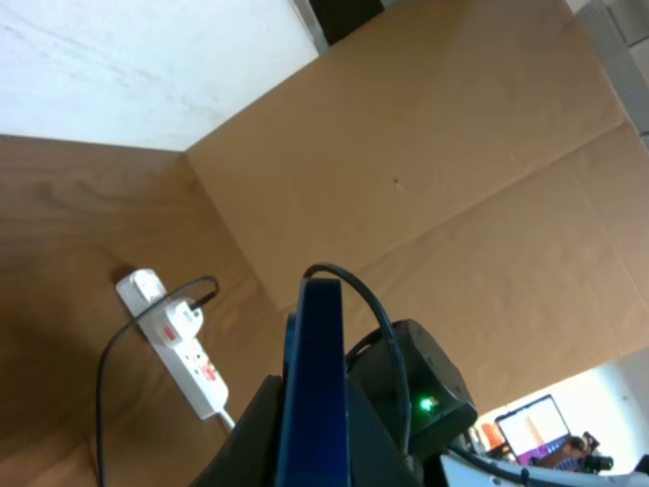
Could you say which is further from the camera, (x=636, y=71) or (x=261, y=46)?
(x=636, y=71)

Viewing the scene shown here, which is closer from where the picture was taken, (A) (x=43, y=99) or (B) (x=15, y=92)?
(B) (x=15, y=92)

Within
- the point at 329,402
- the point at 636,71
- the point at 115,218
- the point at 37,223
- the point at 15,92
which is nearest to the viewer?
the point at 329,402

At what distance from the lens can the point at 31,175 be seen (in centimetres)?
50.4

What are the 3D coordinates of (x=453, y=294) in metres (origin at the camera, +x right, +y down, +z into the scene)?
(0.263, 0.104, 0.903)

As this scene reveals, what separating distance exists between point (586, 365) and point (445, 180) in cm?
46.6

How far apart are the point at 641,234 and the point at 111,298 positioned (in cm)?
90.3

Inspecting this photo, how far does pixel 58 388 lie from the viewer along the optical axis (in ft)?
1.296

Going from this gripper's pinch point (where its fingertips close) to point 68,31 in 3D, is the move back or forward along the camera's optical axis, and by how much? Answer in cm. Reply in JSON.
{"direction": "forward", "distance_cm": 30.8}

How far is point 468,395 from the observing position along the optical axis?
0.854 ft

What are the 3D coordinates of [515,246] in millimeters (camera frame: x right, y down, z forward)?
(374, 7, 866)

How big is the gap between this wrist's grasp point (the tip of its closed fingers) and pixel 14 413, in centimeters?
37.0

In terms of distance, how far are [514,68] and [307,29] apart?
0.388m

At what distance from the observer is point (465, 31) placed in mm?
812

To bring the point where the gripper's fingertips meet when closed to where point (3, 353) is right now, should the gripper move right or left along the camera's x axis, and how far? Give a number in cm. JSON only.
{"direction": "left", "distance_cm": 27.1}

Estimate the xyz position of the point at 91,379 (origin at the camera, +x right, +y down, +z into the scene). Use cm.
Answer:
(-23.5, 13.7, 43.4)

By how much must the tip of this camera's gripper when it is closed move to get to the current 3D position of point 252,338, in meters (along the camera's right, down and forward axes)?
(-0.130, 0.140, 0.706)

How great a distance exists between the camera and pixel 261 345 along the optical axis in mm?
823

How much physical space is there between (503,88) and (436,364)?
0.718m

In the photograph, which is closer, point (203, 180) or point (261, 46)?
point (261, 46)

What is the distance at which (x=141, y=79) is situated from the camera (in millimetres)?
564

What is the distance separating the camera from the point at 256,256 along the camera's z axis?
961 millimetres

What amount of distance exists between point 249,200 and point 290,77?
10.46 inches

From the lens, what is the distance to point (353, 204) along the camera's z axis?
2.972 feet

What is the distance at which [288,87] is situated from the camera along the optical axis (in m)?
0.887

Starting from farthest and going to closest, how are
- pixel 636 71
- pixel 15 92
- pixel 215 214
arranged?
1. pixel 636 71
2. pixel 215 214
3. pixel 15 92

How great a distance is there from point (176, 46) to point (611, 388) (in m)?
3.910
